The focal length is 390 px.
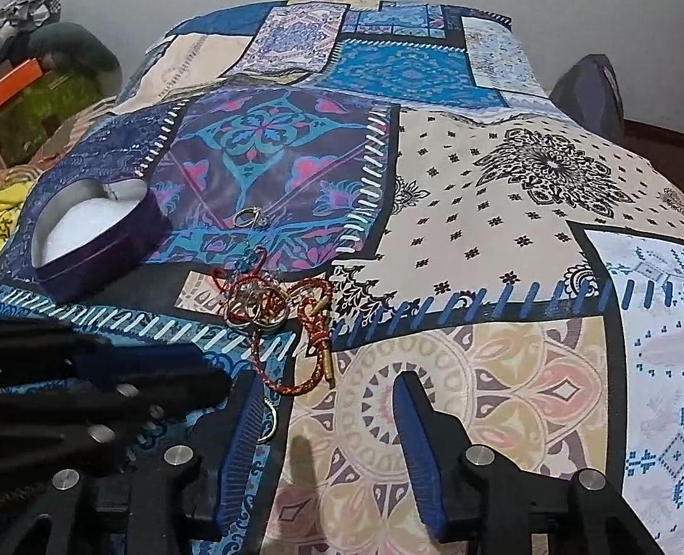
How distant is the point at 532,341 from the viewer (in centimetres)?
12.2

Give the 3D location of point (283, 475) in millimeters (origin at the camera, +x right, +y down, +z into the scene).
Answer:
(-23, 81, 142)

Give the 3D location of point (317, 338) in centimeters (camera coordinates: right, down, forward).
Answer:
(-1.1, 2.7, 16.9)

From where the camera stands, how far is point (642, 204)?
17.8cm

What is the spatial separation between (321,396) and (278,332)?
47mm

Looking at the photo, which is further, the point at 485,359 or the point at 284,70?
the point at 284,70

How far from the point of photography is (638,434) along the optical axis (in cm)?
9.5

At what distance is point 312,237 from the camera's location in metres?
0.229

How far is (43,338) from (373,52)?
0.631m

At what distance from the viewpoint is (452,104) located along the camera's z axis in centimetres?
42.9

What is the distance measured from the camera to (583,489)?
59 mm

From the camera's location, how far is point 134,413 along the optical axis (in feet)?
0.339

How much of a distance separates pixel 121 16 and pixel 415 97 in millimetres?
1636

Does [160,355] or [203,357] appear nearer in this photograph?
[160,355]

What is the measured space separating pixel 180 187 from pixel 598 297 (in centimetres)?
28.3

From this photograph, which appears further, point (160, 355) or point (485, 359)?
point (160, 355)

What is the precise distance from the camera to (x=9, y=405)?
0.245 ft
